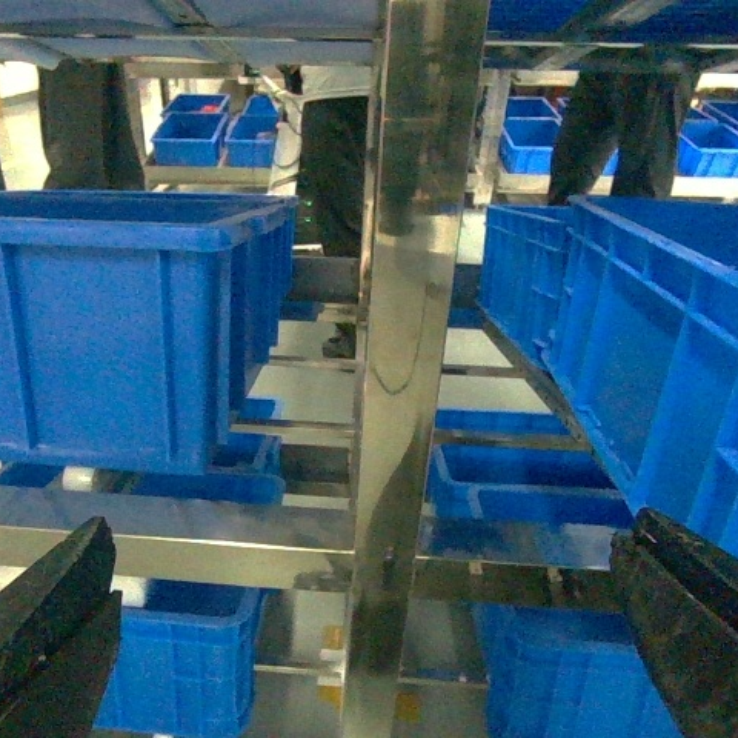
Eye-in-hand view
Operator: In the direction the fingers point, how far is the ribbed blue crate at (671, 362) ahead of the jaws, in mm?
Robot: 245 millimeters
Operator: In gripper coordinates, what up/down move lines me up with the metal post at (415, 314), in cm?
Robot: 5.7 centimeters down
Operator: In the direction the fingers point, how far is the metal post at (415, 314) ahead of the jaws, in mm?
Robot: 209 millimeters
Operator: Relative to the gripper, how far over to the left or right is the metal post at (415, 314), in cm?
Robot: 4.0 centimeters to the right
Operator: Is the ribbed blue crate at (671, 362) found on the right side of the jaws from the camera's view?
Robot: yes
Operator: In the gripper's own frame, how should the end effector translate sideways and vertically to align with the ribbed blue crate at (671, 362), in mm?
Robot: 199 millimeters to the right and 104 millimeters down
